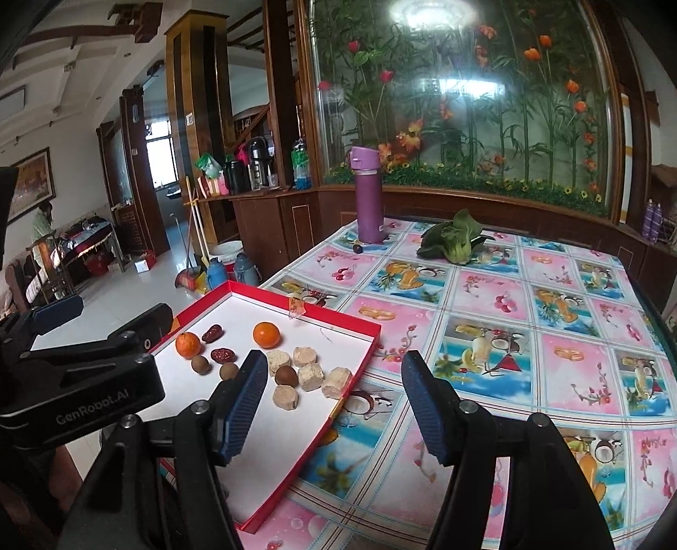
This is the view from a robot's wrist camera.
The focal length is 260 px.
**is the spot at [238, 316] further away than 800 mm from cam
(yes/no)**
no

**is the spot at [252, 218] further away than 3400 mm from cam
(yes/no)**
no

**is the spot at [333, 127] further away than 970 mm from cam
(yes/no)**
yes

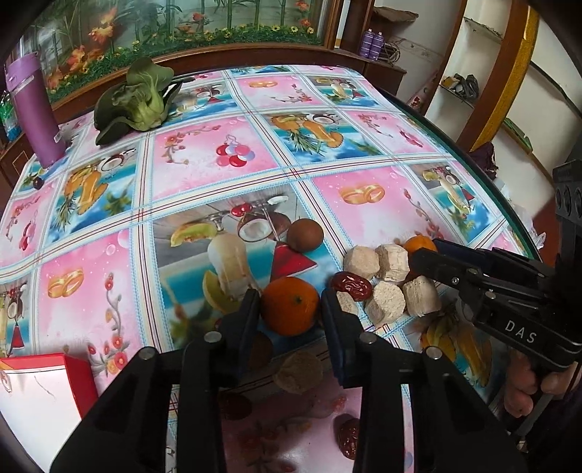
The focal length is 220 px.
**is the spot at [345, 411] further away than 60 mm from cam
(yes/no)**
yes

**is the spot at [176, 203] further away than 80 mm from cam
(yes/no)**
yes

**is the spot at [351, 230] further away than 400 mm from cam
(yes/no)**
no

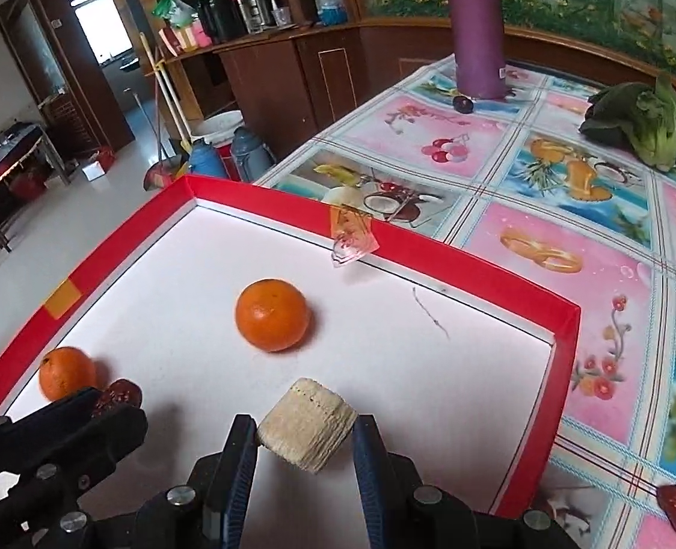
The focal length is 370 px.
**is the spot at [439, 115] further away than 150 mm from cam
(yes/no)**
yes

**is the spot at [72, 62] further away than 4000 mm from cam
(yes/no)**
no

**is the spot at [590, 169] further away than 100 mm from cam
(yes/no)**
yes

